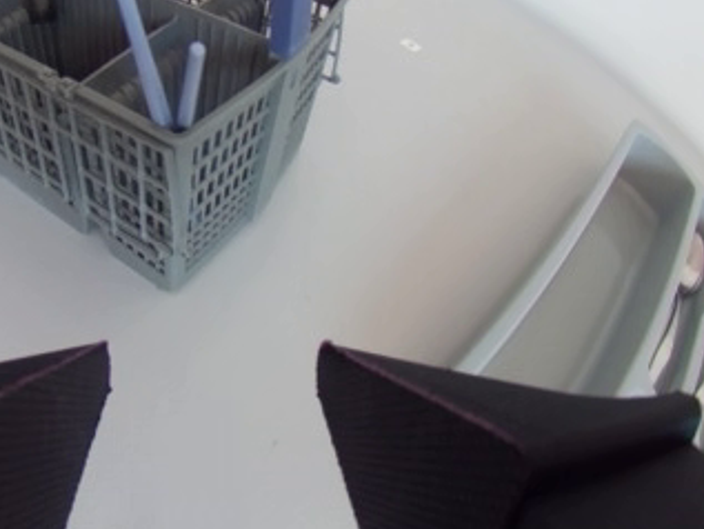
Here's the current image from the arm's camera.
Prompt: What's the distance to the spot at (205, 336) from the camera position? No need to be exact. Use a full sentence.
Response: In camera coordinates, the spot at (205, 336) has a depth of 25 cm.

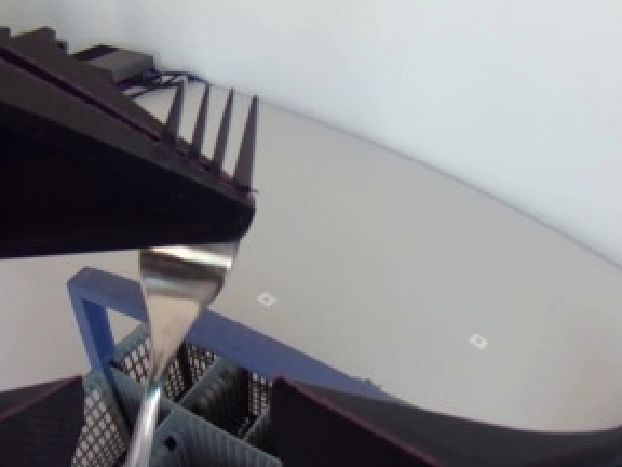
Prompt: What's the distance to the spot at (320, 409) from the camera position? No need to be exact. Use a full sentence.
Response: In camera coordinates, the spot at (320, 409) has a depth of 10 cm.

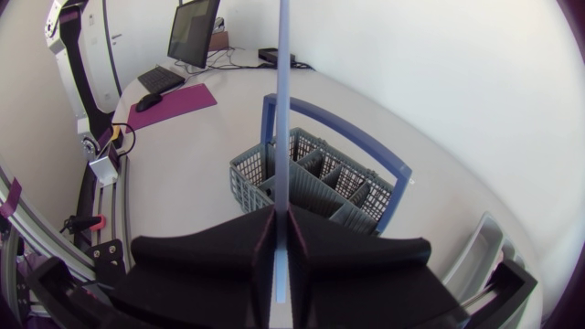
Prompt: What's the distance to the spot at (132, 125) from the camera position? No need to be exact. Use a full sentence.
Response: In camera coordinates, the spot at (132, 125) has a depth of 59 cm.

